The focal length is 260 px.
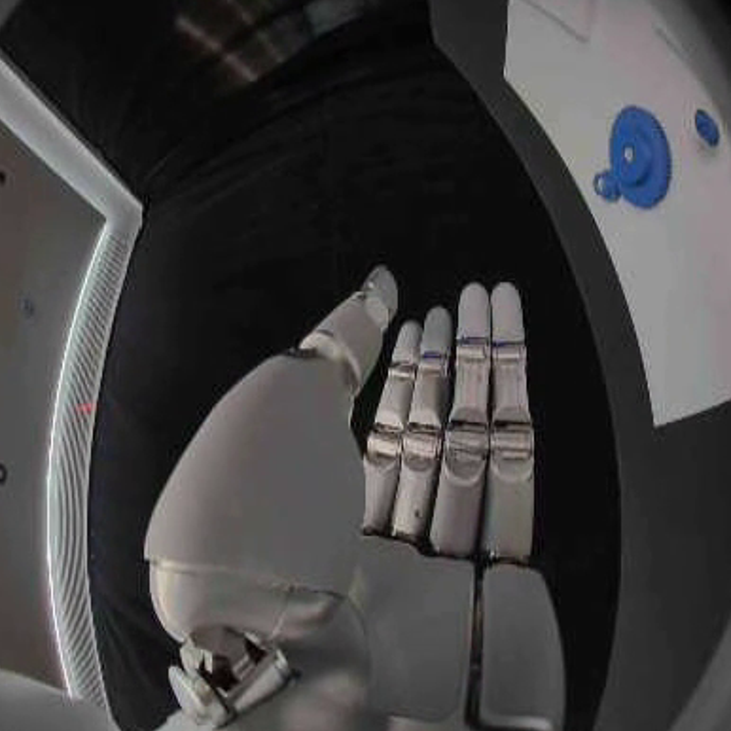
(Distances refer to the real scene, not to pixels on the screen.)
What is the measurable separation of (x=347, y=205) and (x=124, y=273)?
1.37 meters

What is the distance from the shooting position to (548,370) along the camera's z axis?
0.48 meters

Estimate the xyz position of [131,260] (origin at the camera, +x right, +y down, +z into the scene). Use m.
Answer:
(-1.336, -0.523, 1.054)

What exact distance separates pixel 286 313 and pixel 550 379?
66.5 centimetres

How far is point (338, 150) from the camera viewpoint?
2.579 feet

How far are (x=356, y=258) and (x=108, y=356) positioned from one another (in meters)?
1.33

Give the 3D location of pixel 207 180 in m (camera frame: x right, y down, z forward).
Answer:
(-0.739, -0.734, 0.975)

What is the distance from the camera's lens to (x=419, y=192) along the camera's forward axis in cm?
67.2

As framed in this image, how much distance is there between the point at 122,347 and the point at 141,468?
1.787 ft

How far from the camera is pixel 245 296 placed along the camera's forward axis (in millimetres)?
743

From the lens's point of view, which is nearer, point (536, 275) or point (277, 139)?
point (536, 275)

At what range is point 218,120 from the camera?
0.89 metres

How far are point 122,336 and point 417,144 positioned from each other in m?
1.45

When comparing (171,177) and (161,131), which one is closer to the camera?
(161,131)

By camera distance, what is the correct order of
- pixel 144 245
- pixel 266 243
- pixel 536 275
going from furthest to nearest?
pixel 144 245 → pixel 266 243 → pixel 536 275

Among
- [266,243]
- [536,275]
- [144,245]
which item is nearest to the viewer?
[536,275]

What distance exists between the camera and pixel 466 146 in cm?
67.0

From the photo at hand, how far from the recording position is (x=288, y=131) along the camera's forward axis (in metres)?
0.88

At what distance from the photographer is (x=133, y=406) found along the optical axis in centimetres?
77.5

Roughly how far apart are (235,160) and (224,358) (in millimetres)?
794

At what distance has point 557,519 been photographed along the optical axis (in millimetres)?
403

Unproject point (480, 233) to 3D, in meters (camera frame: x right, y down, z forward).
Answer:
(0.298, -0.272, 0.602)

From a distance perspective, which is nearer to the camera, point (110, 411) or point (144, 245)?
point (110, 411)
